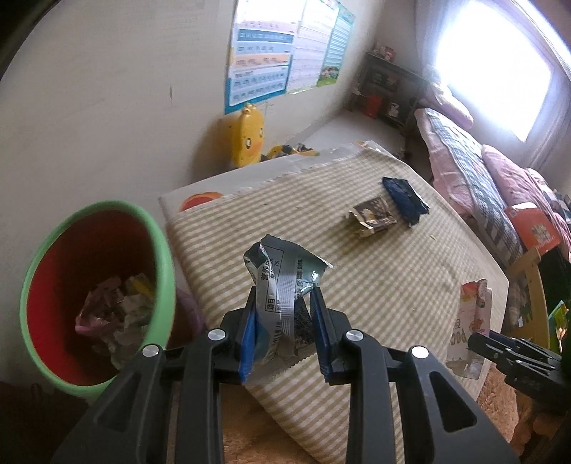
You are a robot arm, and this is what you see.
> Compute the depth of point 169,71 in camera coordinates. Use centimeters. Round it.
32 cm
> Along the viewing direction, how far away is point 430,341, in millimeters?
220 mm
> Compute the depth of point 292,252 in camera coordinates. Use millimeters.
127 mm
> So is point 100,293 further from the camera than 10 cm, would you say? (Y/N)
Y
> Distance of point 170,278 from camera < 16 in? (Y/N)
Y
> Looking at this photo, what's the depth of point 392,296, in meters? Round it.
0.25 m
